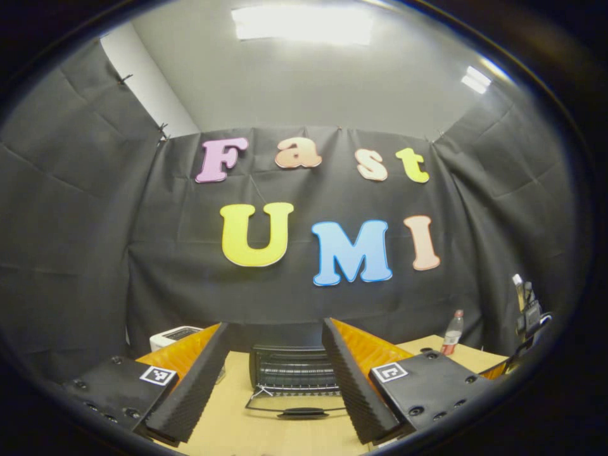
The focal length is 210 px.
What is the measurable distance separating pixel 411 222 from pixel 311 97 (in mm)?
1935

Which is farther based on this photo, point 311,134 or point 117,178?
point 311,134

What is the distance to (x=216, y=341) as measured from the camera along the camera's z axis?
10.0cm

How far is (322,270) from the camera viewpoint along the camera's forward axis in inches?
34.18

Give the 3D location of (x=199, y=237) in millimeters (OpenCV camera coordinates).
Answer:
(-491, 48, 869)

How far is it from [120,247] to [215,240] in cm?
49.0

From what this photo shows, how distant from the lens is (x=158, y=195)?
2.932 ft

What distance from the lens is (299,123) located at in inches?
90.17

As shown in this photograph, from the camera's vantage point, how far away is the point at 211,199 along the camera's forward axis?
38.20 inches

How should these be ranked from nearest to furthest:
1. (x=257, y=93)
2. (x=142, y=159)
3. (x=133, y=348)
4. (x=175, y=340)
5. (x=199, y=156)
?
(x=175, y=340), (x=133, y=348), (x=142, y=159), (x=199, y=156), (x=257, y=93)

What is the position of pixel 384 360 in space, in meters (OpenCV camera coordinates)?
(0.045, 0.075, 0.076)

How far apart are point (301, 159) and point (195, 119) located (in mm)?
2091

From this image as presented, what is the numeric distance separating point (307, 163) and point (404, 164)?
663 mm

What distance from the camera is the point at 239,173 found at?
3.483ft

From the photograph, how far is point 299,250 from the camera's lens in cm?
89.5

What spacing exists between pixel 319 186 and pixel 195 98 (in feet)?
7.16

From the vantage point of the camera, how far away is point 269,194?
1.01 m

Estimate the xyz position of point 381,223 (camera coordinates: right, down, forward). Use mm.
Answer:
(396, -25, 979)

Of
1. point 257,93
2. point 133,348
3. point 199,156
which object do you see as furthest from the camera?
point 257,93

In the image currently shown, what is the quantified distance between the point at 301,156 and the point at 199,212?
68.3cm

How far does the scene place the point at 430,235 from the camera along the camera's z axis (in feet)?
3.21

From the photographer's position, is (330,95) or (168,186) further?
(330,95)

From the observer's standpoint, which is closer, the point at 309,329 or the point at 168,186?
the point at 309,329
